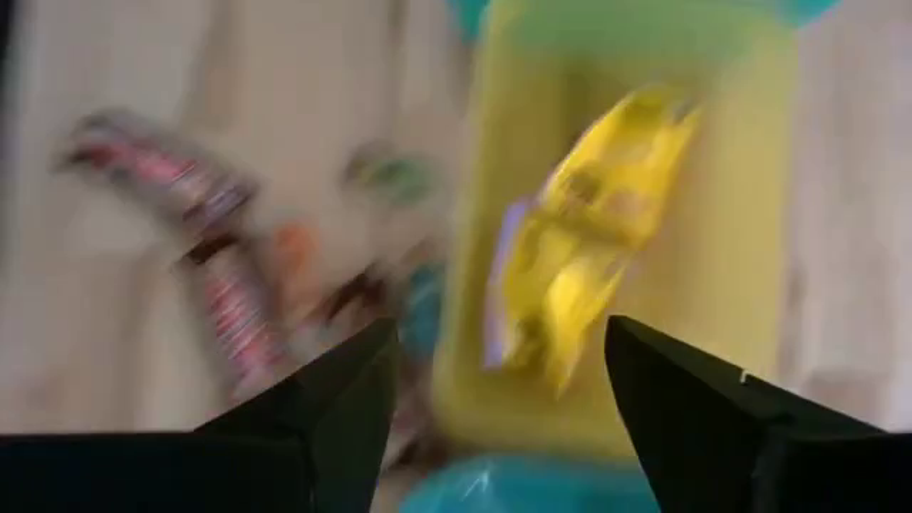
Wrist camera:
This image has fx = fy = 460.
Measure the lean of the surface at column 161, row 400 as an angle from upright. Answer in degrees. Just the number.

90

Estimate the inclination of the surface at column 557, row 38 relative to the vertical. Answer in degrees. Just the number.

17

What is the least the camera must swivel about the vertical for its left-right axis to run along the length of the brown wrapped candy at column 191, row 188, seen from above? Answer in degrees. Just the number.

28

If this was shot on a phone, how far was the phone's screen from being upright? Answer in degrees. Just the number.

84

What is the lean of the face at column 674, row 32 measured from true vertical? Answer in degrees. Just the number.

7

